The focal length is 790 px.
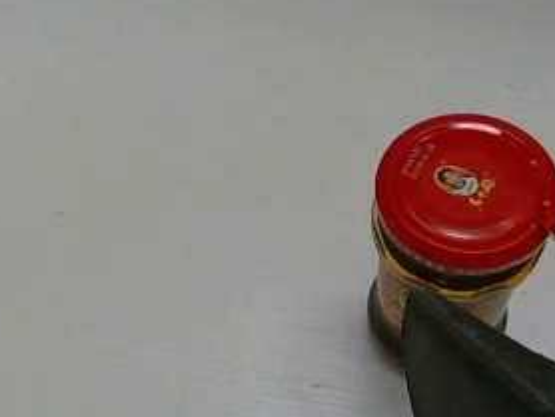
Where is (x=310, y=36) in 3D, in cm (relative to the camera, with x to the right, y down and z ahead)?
(2.1, -11.1, 51.4)

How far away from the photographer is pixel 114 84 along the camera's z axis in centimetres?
50.7

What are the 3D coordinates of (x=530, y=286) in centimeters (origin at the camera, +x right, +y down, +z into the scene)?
(12.9, 4.0, 41.4)

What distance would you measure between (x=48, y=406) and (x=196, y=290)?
0.099 meters

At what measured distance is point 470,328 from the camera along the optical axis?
121mm

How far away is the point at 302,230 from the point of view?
0.441 m

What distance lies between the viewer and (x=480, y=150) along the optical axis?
29.9 cm

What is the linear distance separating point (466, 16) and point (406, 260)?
0.266 meters

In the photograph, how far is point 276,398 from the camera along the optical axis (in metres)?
0.394

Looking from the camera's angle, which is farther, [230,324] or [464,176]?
[230,324]

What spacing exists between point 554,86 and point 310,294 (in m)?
0.195

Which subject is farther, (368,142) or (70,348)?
(368,142)

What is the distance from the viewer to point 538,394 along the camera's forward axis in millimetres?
94

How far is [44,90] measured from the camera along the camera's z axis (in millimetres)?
511

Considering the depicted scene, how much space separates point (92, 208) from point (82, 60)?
119 millimetres

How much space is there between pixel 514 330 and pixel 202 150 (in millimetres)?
203

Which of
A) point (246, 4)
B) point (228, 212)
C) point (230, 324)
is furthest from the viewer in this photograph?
point (246, 4)

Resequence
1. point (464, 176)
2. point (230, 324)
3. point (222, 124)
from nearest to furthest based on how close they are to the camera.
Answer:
point (464, 176), point (230, 324), point (222, 124)

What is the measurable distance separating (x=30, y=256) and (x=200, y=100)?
5.64 inches

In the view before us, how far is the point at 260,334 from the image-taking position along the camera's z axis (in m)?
0.412

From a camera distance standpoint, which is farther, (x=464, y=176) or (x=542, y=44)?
(x=542, y=44)

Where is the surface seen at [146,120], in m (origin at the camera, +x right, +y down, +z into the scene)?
(-0.083, -0.055, 0.490)

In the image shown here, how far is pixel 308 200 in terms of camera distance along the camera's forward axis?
45.0 centimetres
